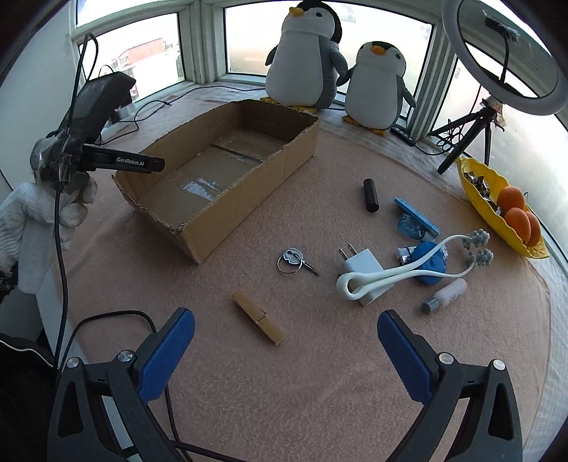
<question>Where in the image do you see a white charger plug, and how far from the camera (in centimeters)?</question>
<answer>(367, 265), 20.2 centimeters</answer>
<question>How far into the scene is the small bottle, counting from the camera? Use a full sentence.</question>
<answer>Relative to the camera, the small bottle sits at a depth of 18.9 centimeters.</answer>
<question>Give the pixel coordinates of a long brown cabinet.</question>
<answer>This photo doesn't show any long brown cabinet.</answer>
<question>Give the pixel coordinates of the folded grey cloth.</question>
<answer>I can't tell, because I don't see any folded grey cloth.</answer>
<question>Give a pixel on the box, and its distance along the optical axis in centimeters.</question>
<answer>(249, 199), 23.2 centimeters</answer>
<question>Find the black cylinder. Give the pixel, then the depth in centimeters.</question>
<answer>(371, 195), 26.8 centimeters</answer>
